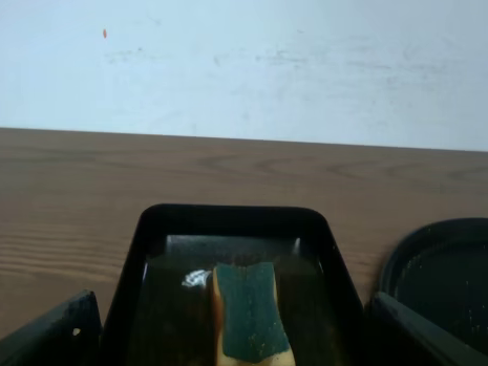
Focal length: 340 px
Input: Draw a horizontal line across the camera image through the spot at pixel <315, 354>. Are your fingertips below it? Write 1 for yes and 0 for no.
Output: 0
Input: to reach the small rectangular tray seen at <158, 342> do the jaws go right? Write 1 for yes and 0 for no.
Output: 0
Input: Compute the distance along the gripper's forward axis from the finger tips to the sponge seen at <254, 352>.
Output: ~3.5 in
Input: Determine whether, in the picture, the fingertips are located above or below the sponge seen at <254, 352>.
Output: above
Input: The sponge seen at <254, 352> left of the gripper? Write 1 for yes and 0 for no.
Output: 0
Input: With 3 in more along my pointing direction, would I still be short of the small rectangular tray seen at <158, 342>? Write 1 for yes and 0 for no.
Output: 1
